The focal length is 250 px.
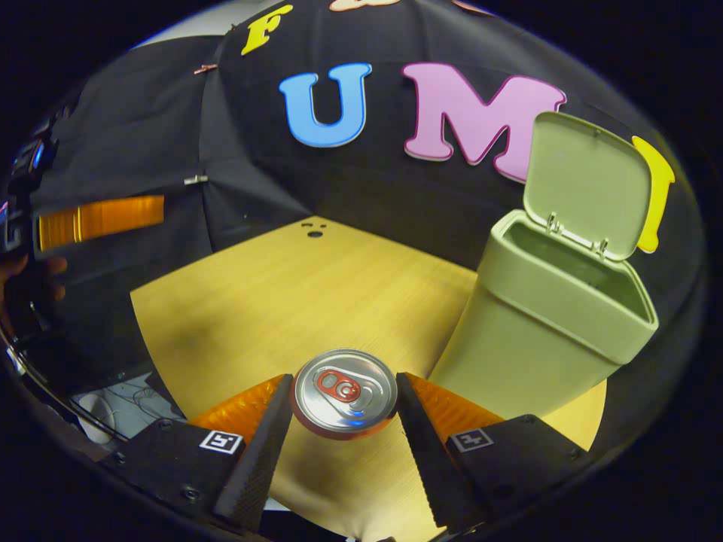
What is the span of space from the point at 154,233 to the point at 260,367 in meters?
0.940

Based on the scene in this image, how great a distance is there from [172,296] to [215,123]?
69.8cm

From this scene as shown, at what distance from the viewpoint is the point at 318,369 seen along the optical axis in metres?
0.120

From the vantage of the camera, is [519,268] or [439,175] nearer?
[519,268]

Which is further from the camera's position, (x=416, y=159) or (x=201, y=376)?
(x=416, y=159)

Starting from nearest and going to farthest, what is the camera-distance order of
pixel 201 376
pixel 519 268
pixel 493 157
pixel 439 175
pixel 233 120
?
pixel 519 268 < pixel 201 376 < pixel 493 157 < pixel 439 175 < pixel 233 120

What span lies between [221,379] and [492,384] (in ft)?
1.282

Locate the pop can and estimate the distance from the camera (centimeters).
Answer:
[344, 392], 11.2 centimeters

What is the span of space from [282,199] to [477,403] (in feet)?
3.037

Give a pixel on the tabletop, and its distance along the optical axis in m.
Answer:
(282, 301), 0.498 m

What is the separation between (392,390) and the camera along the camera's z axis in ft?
0.383

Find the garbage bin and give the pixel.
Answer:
[553, 324]

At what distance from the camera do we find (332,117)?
1.676 feet

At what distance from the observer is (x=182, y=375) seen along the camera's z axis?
292 millimetres

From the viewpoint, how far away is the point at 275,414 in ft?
0.296

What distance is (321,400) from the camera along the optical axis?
0.108m

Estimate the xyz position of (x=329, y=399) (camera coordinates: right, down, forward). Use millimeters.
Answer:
(-16, 76, 109)

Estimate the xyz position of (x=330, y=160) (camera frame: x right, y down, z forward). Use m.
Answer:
(-0.087, -0.376, 0.649)

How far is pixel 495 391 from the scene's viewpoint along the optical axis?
0.209 metres

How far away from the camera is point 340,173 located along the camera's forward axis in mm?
671
